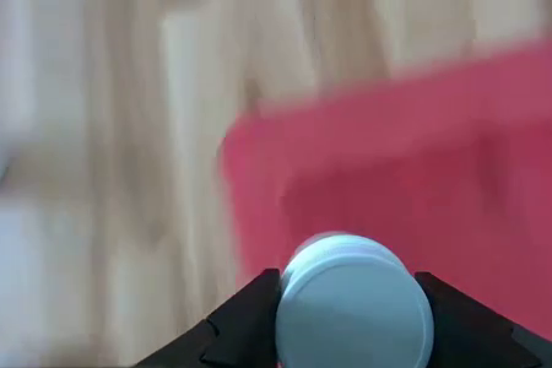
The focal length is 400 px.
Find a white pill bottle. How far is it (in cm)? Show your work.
Position in the image: (353, 322)
Endpoints: (276, 322), (433, 322)
Apparent span = 433 - 276 = 157 px
Physical span: about 3.3 cm
Distance from the camera = focal length * physical span / apparent span = 400 * 3.3 / 157 = 8.4 cm
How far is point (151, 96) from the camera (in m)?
0.235
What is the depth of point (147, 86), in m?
0.236
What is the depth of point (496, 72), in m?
0.215
